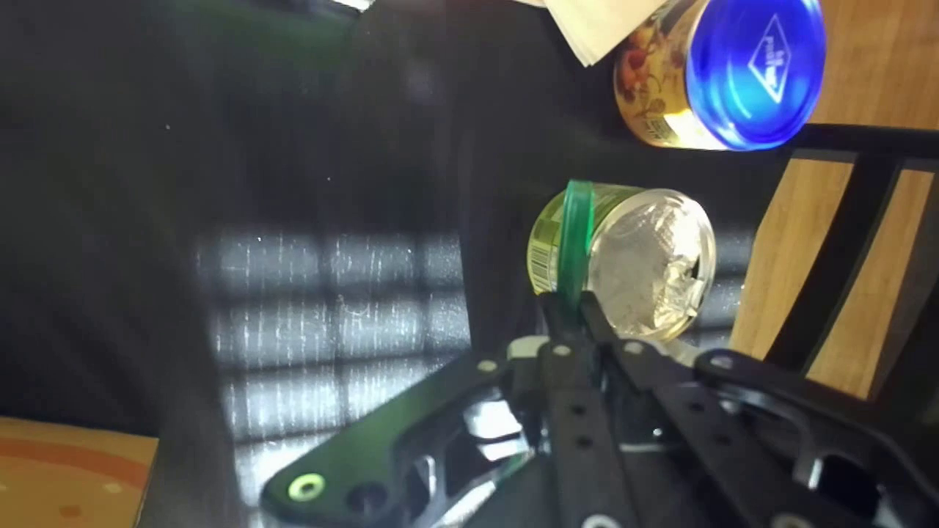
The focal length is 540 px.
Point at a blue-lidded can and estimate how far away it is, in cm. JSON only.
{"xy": [719, 70], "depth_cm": 25.4}
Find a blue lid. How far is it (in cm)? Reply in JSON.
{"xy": [758, 41], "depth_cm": 26.3}
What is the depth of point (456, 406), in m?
0.106
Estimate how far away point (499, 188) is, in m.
0.301
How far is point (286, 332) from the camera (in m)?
0.276
